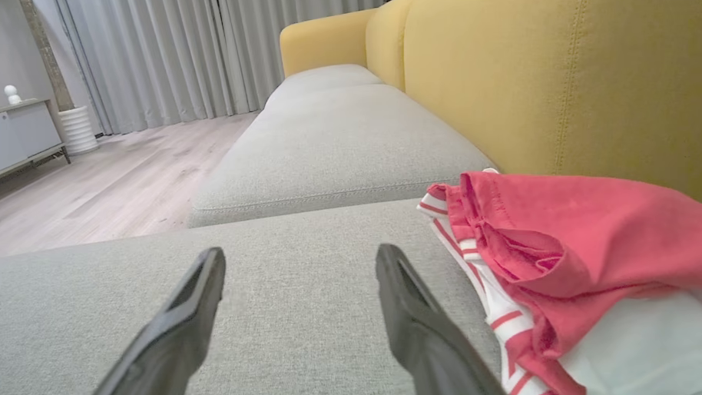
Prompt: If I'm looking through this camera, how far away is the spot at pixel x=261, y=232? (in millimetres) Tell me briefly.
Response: The range from the camera to the spot at pixel x=261, y=232 is 414 millimetres.

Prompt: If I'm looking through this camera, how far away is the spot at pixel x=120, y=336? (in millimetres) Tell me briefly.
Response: The range from the camera to the spot at pixel x=120, y=336 is 256 millimetres.

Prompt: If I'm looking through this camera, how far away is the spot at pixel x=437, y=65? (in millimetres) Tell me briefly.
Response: The range from the camera to the spot at pixel x=437, y=65 is 1107 millimetres.

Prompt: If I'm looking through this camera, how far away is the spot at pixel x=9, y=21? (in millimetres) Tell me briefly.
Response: The range from the camera to the spot at pixel x=9, y=21 is 2651 millimetres.

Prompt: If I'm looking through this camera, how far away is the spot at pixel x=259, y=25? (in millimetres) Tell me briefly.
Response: The range from the camera to the spot at pixel x=259, y=25 is 3487 millimetres.

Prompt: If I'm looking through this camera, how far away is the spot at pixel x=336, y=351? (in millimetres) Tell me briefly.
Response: The range from the camera to the spot at pixel x=336, y=351 is 233 millimetres.

